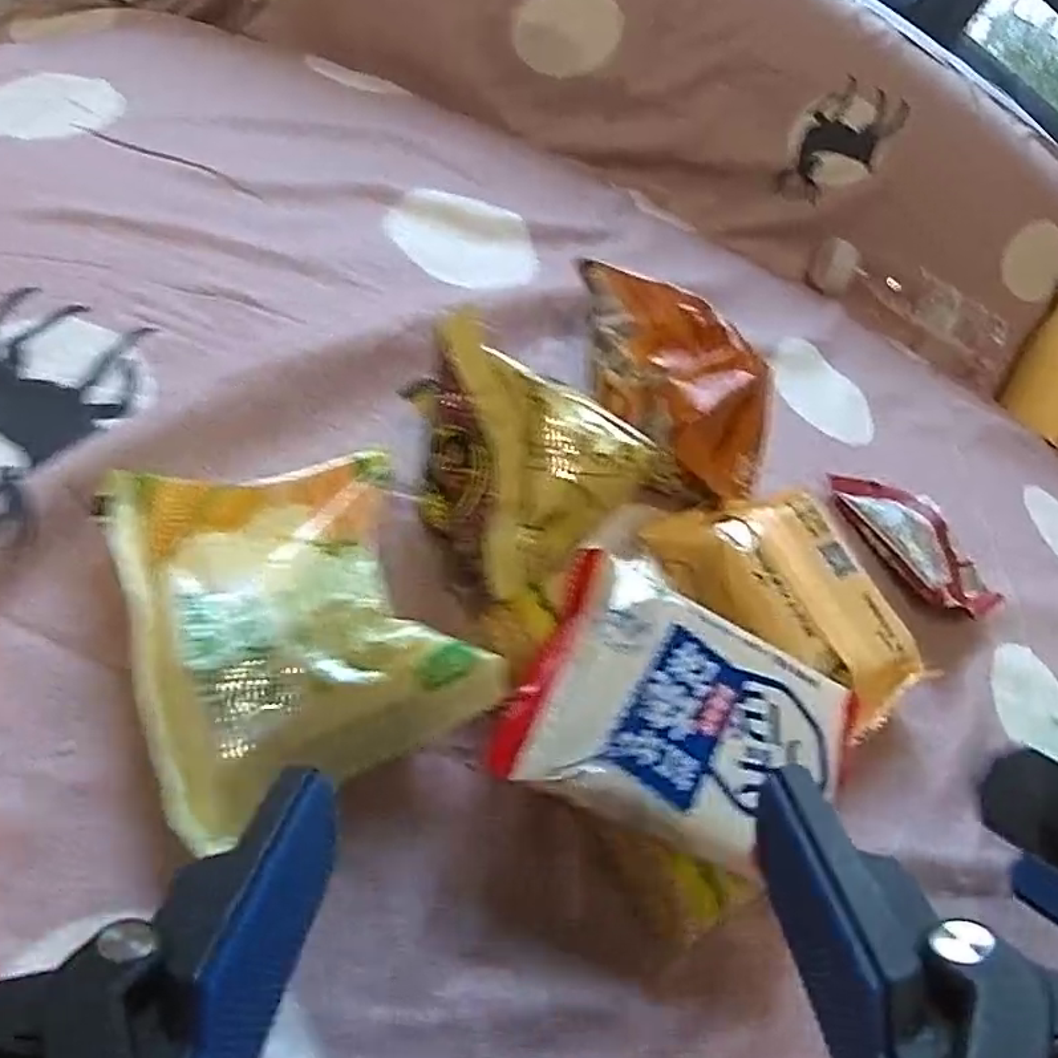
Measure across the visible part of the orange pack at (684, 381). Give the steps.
Actual span: about 9.4 cm
Edges: (581, 272), (761, 463)
Span in pixels = sqrt((761 - 581)^2 + (463 - 272)^2) = 262 px
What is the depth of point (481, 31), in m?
0.438
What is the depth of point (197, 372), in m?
0.223
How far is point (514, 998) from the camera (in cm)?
16.3
